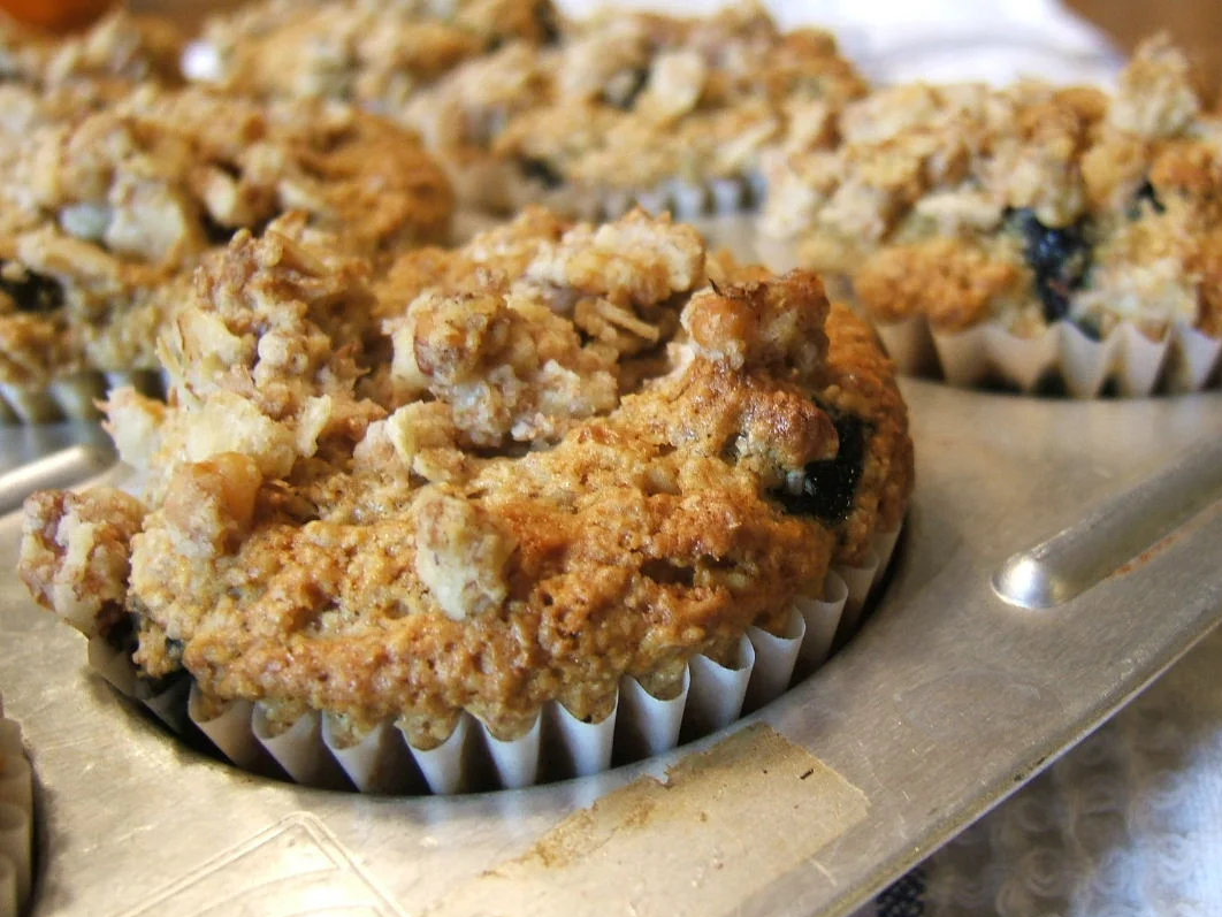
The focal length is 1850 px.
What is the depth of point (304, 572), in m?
0.148
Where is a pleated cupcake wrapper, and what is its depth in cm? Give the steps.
Position in the image: (542, 740)
Edges: (172, 727), (861, 616)
Apparent size = sqrt((861 - 172)^2 + (727 - 616)^2) = 698 px
Actual size ≈ 5.9 cm
Depth = focal length * actual size / apparent size = 1850 * 5.9 / 698 = 15.6 cm
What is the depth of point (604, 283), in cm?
16.9
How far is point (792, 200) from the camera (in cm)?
21.5
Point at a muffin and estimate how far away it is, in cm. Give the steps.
Position in the image: (478, 490)
Edges: (21, 564), (904, 425)
Apparent size = sqrt((904 - 21)^2 + (564 - 425)^2) = 894 px
Actual size ≈ 7.5 cm
Depth = focal length * actual size / apparent size = 1850 * 7.5 / 894 = 15.5 cm
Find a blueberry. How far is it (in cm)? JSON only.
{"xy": [830, 476], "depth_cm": 16.2}
